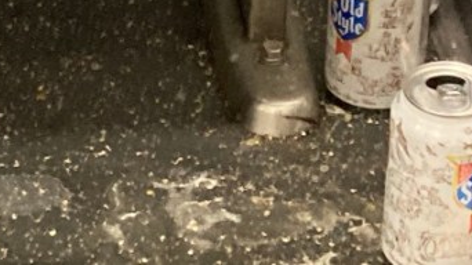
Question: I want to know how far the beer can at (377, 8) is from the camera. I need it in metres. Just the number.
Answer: 1.49

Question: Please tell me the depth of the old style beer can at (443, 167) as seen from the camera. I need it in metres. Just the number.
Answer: 1.36

